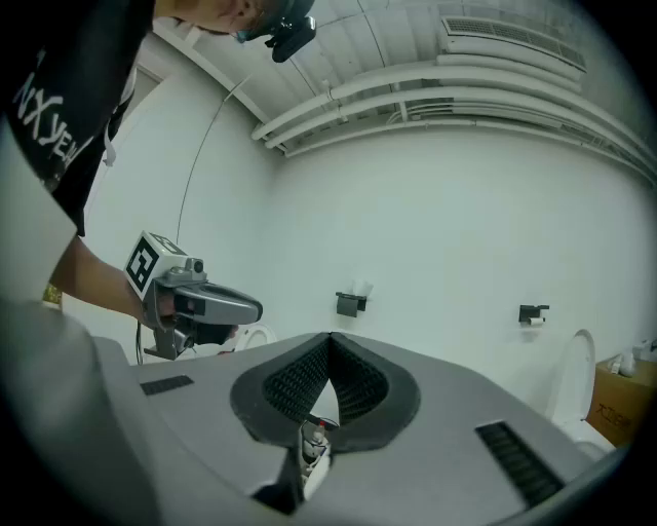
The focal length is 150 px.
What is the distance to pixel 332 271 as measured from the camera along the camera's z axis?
1.108 m

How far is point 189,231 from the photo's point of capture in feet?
3.127

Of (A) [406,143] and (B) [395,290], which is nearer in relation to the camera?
(B) [395,290]

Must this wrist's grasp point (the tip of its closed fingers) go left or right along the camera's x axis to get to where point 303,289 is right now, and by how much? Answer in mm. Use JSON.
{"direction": "left", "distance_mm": 207}

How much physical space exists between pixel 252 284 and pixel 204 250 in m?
0.570

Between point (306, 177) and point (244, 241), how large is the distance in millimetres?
904

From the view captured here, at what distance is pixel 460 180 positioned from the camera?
83.2 cm

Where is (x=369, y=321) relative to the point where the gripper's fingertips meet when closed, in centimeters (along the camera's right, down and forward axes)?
(24.7, 35.4, 80.8)

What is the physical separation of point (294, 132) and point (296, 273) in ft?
4.537

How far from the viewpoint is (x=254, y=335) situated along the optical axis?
0.885 m

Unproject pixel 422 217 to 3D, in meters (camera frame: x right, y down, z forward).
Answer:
(0.599, -0.255, 0.913)

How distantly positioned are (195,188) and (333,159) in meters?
1.263

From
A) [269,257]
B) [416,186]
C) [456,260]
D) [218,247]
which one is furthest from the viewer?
[269,257]

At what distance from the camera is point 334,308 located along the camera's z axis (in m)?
1.034

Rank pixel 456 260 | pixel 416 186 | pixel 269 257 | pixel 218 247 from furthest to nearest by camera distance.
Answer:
pixel 269 257
pixel 218 247
pixel 416 186
pixel 456 260

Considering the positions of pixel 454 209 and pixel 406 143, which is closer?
pixel 454 209

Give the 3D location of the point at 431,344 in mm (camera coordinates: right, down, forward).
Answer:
(572, 502, 718)

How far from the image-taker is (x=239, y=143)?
122.5cm

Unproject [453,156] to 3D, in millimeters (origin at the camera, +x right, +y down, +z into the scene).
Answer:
(938, -763, 880)

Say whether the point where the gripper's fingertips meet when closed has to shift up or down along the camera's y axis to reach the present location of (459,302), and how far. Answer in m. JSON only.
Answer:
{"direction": "down", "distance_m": 0.209}

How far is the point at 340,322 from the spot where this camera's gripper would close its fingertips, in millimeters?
970

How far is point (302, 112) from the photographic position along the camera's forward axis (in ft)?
3.485

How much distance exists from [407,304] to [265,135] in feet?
6.763

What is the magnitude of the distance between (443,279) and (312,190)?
4.207 feet

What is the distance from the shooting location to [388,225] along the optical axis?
100.4 centimetres

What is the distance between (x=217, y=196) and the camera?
1.131 m
